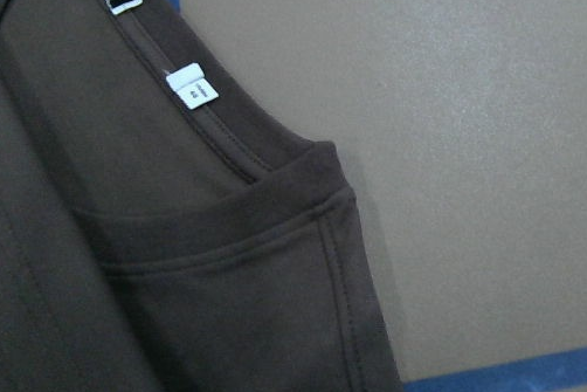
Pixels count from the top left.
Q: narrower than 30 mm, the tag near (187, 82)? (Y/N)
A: Y.
